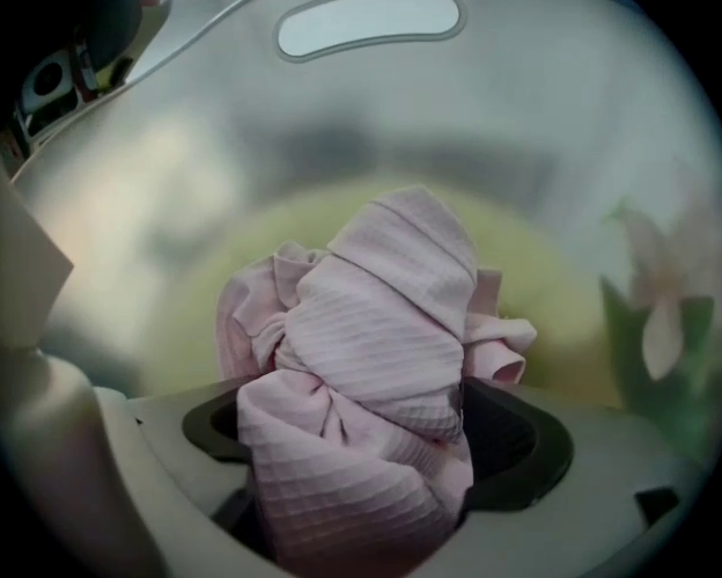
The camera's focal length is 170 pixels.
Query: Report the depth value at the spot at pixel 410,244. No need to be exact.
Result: 99 mm
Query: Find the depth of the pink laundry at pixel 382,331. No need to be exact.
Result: 84 mm
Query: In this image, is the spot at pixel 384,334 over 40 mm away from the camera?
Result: yes
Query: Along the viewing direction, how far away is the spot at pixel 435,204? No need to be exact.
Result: 102 mm
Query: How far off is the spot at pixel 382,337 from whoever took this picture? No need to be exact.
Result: 84 mm
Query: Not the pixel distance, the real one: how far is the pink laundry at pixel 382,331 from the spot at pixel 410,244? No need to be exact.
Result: 52 mm
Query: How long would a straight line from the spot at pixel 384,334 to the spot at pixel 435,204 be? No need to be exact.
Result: 86 mm
